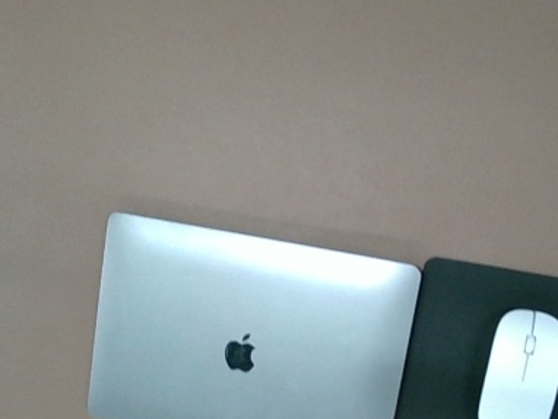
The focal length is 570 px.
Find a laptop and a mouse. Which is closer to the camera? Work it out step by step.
Laptop: at (246, 348), depth ≈ 53.0 cm
Mouse: at (528, 349), depth ≈ 46.8 cm
Compare the depths: 46.8 < 53.0
Closer: mouse
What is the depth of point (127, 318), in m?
0.56
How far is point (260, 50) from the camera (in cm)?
51.4
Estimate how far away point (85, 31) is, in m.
0.55
